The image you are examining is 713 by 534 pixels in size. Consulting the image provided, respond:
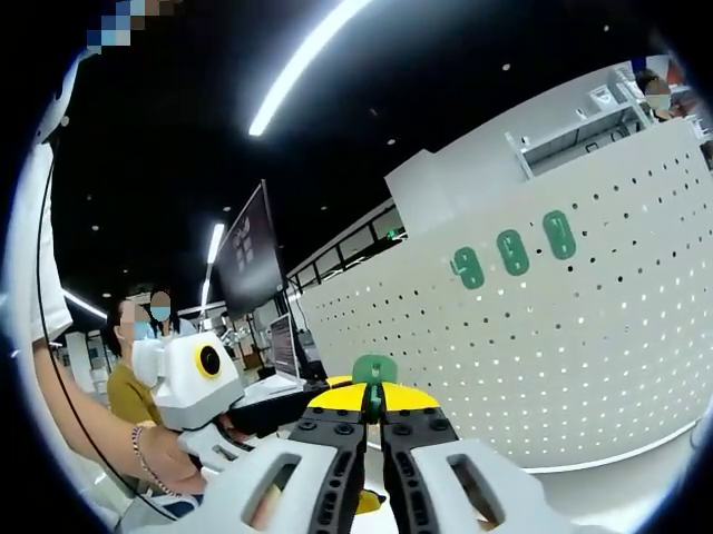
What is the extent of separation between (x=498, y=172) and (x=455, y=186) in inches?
23.05

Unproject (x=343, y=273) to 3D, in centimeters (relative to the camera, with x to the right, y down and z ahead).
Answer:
(-4.1, 0.0, 37.8)

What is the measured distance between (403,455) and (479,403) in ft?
0.83

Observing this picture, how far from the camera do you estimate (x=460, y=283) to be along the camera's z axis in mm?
244

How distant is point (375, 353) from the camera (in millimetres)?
356

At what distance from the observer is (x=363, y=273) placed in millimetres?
346

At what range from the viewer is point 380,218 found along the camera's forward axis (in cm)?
401.5

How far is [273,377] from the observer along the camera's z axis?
885mm

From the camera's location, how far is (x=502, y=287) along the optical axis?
21.1cm

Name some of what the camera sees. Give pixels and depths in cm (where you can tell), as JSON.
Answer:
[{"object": "green hook assembly", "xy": [374, 371], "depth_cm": 12.5}, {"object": "plate", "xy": [579, 345]}, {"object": "seated person", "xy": [128, 389]}, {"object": "dark monitor", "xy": [250, 260], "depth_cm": 74.1}]

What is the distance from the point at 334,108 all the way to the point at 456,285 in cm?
223.7

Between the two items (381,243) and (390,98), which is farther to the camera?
(381,243)

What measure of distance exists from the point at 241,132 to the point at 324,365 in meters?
2.17

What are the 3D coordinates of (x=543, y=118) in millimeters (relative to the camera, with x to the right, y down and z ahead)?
(1933, -1727, 1645)

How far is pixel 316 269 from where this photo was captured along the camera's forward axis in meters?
5.07

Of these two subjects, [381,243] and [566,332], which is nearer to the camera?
[566,332]

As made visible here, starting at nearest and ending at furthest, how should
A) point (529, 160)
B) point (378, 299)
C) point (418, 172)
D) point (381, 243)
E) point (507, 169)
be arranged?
1. point (378, 299)
2. point (529, 160)
3. point (507, 169)
4. point (418, 172)
5. point (381, 243)

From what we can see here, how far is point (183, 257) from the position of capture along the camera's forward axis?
3068 mm
